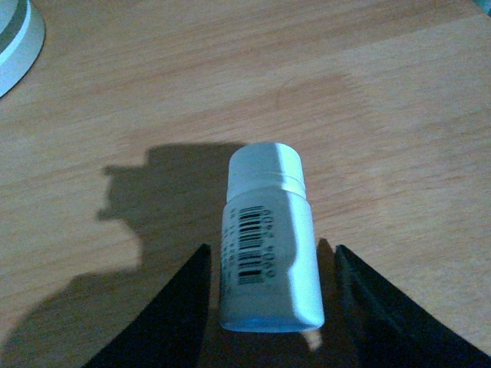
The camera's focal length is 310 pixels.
How far are the gripper fingertips from the medicine bottle at (268, 254)? Give it in cm. Reply in plain English. 1.7 centimeters.
